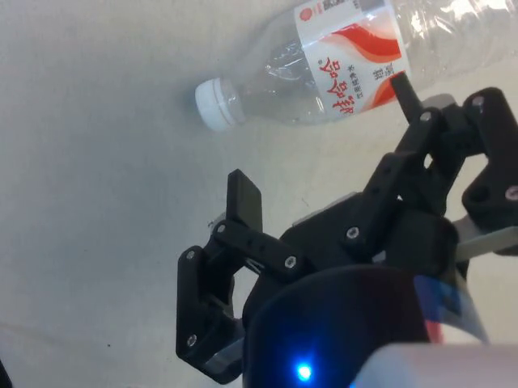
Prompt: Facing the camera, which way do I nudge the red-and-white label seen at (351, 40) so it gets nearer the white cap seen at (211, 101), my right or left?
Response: right

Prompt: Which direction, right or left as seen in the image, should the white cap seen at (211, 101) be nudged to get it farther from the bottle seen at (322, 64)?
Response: left

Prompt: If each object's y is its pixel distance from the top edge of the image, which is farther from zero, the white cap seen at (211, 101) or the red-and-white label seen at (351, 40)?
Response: the white cap

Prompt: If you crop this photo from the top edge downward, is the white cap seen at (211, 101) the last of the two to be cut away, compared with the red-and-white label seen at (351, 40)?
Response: yes

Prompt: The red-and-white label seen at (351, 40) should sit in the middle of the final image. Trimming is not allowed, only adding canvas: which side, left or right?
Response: right

